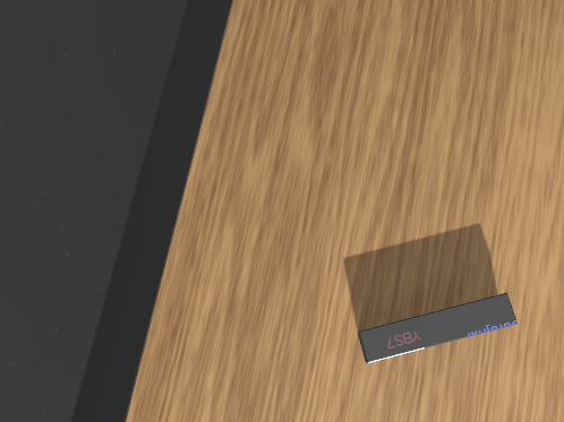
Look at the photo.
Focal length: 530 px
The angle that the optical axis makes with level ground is 74°.
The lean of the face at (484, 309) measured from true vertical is 90°.
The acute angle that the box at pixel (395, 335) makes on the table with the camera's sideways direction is 13°.
